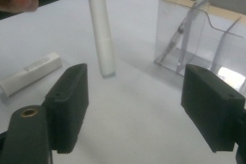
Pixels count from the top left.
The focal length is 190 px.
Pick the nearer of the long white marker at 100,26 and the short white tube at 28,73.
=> the long white marker
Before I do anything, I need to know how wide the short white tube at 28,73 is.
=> around 2.3 centimetres
